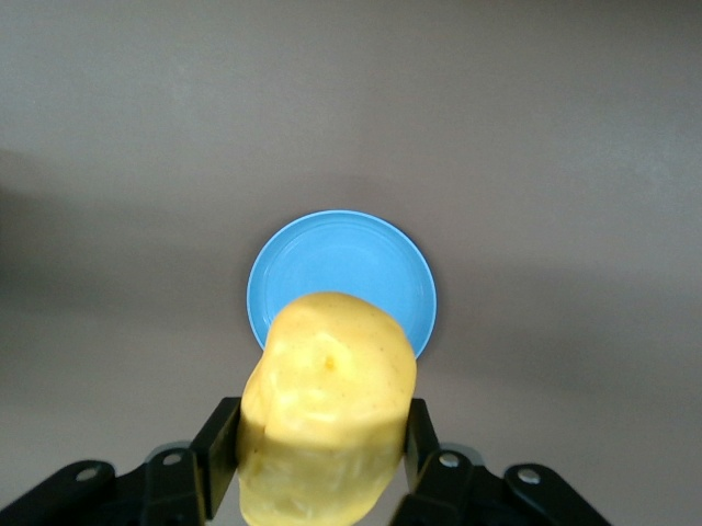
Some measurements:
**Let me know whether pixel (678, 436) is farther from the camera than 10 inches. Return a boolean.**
true

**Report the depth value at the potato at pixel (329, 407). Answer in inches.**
5.0

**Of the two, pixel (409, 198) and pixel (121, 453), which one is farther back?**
pixel (121, 453)

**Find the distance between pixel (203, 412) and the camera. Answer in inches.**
20.0

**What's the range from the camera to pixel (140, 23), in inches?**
16.8

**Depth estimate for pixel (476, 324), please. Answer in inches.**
18.1

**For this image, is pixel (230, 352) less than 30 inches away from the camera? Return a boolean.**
true

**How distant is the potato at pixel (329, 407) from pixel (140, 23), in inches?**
18.3

